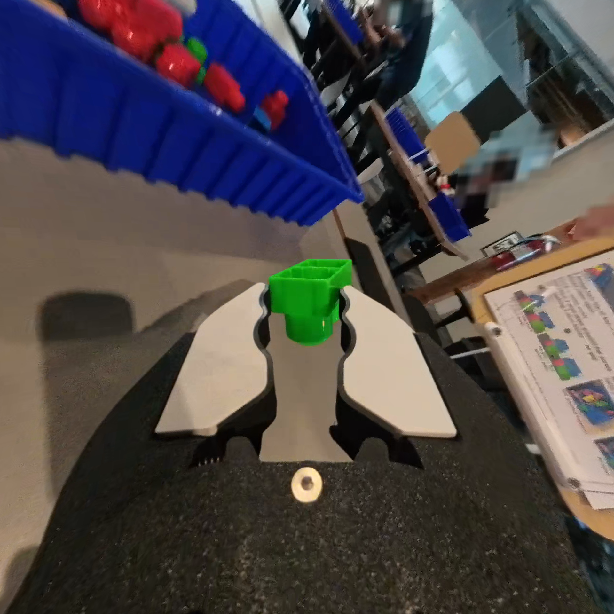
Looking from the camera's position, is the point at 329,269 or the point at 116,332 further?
the point at 116,332

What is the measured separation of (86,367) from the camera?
0.17 metres

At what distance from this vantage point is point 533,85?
3.06m

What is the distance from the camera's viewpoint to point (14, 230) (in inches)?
6.69

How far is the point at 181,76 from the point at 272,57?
0.17 m

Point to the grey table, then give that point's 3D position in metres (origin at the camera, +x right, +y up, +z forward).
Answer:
(99, 232), at (-0.166, 0.059, 0.206)

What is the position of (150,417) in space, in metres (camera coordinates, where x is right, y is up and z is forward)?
(-0.039, -0.027, 0.064)

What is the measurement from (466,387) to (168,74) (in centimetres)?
43.4

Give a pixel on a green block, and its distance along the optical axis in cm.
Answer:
[309, 299], 12.5 cm

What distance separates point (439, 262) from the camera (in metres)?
3.64

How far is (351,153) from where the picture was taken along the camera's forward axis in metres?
2.25

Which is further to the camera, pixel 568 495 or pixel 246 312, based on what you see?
pixel 568 495

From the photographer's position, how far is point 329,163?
42.1 centimetres

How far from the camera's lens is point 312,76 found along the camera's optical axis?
8.780ft

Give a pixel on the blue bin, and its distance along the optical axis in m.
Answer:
[166, 133], 0.216 m

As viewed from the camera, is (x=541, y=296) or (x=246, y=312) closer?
(x=246, y=312)

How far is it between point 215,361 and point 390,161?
86.03 inches

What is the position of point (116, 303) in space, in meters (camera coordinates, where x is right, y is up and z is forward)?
(-0.144, 0.003, 0.194)

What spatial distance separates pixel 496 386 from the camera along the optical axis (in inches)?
46.80

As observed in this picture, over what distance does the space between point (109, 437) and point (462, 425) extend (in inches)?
3.30
